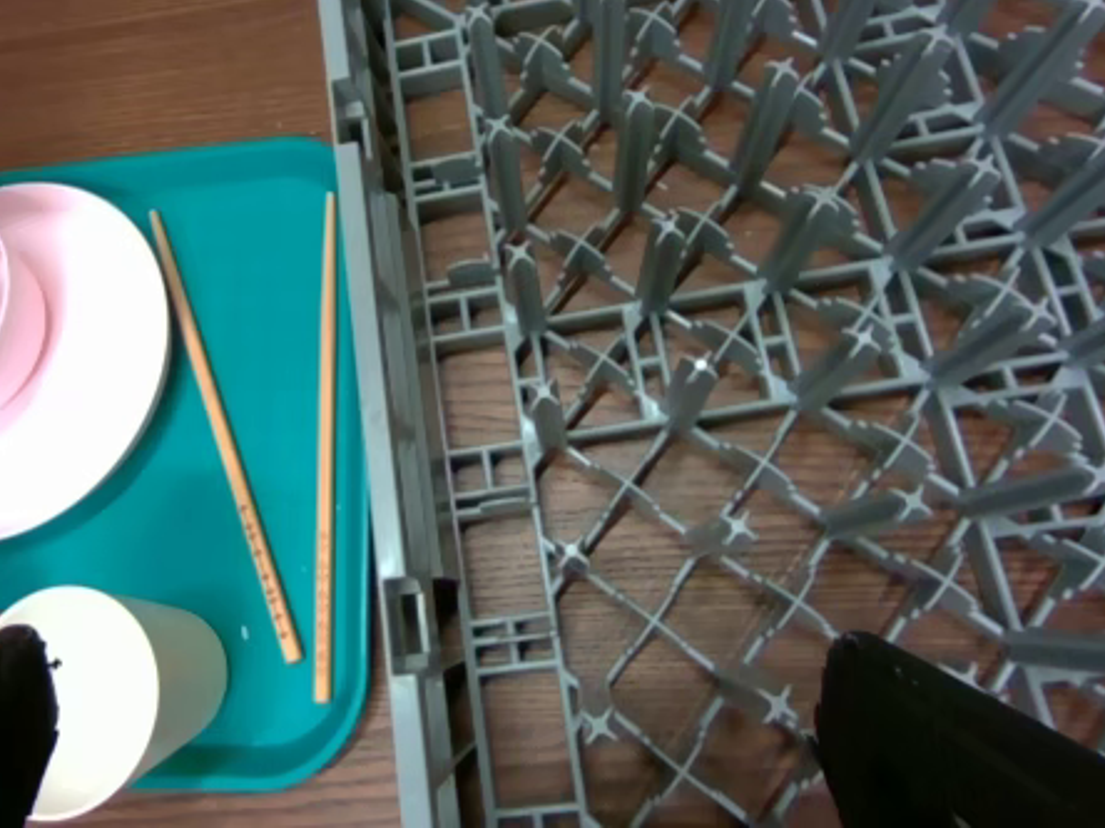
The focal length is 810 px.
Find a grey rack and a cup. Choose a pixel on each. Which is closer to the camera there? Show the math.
Grey rack: pixel (979, 282), depth ≈ 31.8 cm
Cup: pixel (133, 652), depth ≈ 27.6 cm
Depths: 27.6 < 31.8
Closer to the camera: cup
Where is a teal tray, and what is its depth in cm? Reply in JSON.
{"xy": [145, 543], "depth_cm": 37.8}
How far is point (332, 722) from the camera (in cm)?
33.6
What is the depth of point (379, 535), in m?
0.26
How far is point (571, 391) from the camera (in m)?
0.36
